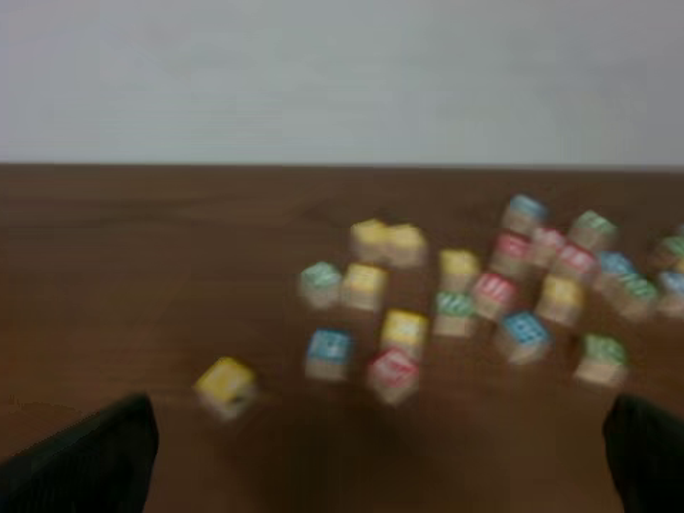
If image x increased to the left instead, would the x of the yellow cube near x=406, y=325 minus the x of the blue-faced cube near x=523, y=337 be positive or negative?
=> positive
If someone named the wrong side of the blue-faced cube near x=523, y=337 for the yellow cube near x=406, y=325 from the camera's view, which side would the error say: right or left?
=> right
